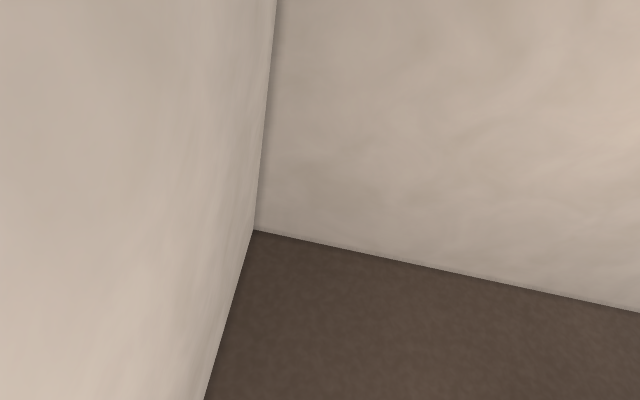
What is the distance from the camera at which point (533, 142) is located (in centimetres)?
159.6

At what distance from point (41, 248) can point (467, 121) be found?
1.510 metres

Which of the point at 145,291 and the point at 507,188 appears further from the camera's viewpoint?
the point at 507,188

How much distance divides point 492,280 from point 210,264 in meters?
1.869

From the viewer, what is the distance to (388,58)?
1.401m

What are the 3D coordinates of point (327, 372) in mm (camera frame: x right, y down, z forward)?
(36, 821, 1902)

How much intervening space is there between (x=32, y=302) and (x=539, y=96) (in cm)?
157.8

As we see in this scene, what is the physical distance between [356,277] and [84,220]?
6.416 ft

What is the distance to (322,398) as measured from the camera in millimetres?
1827

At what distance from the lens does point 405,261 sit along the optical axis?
7.783ft

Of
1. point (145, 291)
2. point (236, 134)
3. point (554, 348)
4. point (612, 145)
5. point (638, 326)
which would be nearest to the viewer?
point (145, 291)

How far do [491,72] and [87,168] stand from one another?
136.8 centimetres

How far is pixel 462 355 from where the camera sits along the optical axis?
2083 millimetres

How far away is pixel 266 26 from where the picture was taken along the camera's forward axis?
120.6 cm

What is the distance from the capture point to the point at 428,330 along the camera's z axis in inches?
84.01

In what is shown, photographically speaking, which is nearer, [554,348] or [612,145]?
[612,145]

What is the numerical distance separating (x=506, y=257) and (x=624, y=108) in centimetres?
101.4

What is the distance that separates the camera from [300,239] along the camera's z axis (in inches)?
92.02

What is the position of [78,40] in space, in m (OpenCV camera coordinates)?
(-0.192, -0.127, 0.318)

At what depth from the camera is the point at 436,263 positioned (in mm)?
2346

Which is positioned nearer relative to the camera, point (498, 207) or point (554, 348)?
point (498, 207)

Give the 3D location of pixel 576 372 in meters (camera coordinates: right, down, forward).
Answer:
(1.376, 0.925, 2.145)

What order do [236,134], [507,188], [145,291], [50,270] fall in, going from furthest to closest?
[507,188], [236,134], [145,291], [50,270]
